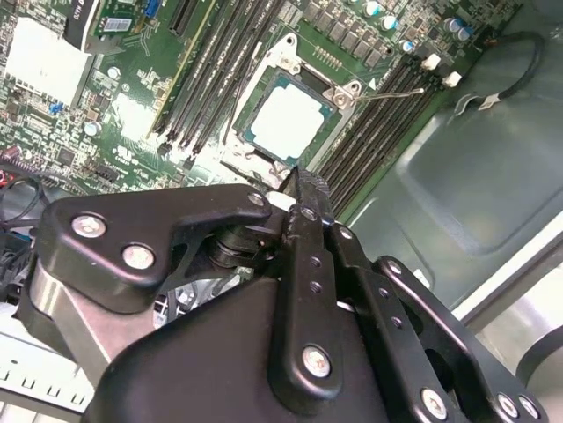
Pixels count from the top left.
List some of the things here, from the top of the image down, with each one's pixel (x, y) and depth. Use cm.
black memory slot: [244, 13], 22.7 cm
black cable: [538, 42], 19.8 cm
black memory slot: [193, 80], 24.4 cm
green motherboard: [133, 94], 25.0 cm
black memory slot: [216, 100], 25.2 cm
black memory slot: [367, 117], 26.1 cm
black memory slot: [379, 126], 26.4 cm
black memory slot: [360, 138], 26.8 cm
black cable: [34, 181], 27.1 cm
black memory slot: [345, 197], 29.0 cm
black cable: [171, 299], 26.0 cm

